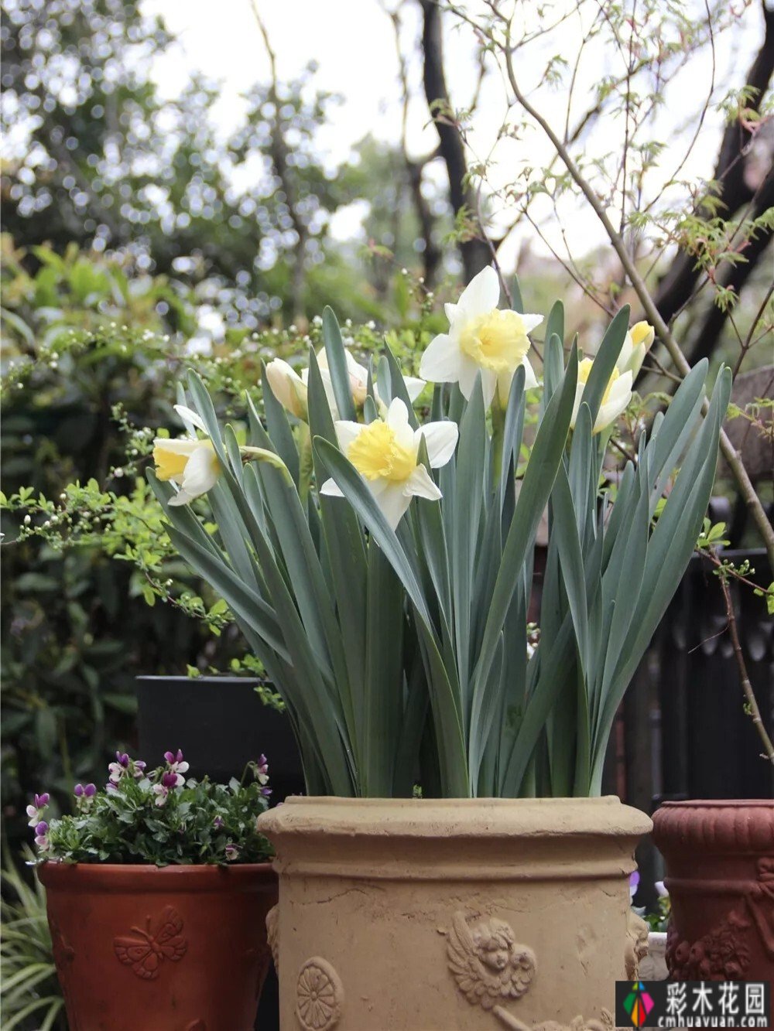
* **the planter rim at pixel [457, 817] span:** 0.28m
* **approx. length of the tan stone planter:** 0.26m
